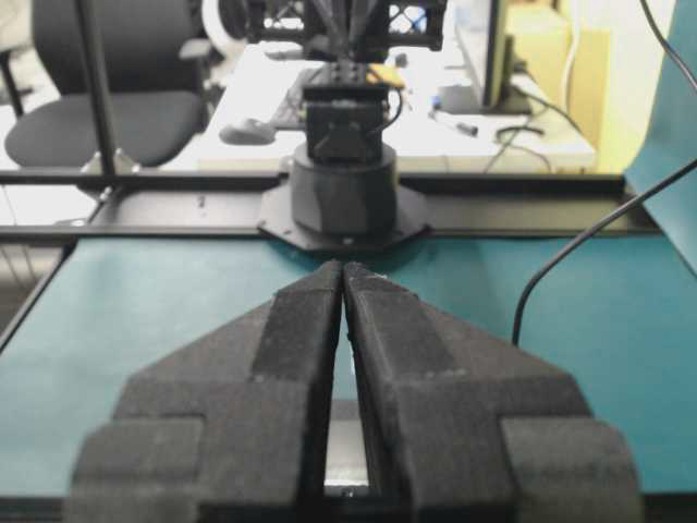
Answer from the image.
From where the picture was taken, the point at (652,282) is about 74.6 centimetres away.
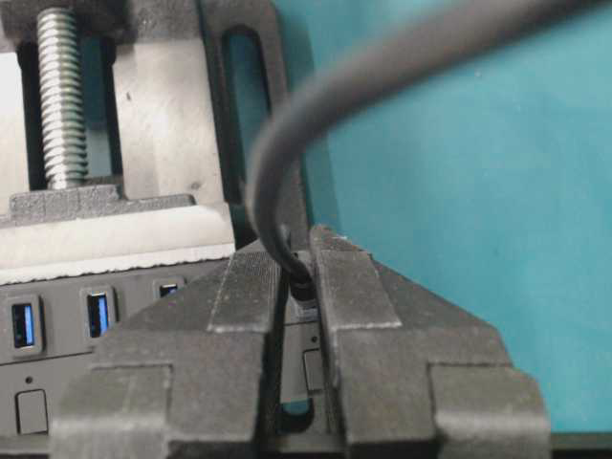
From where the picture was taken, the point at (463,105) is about 26.8 centimetres away.
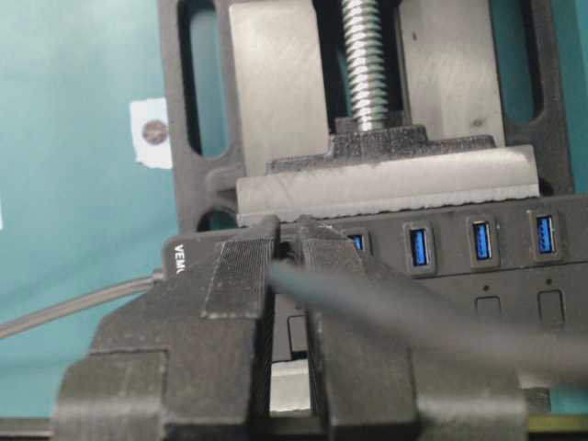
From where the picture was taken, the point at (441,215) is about 19.6 centimetres away.
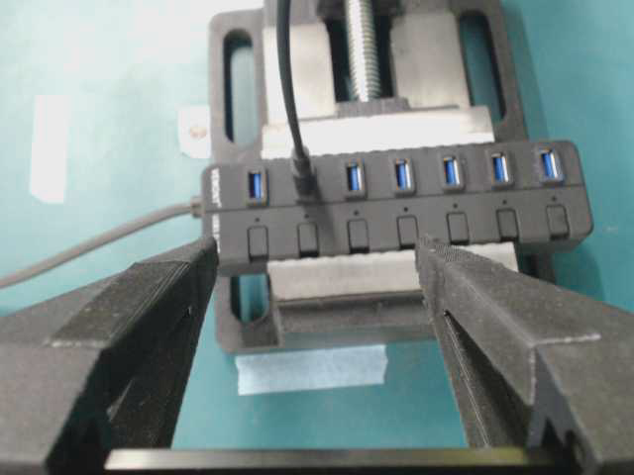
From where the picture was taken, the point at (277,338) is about 29.6 centimetres away.
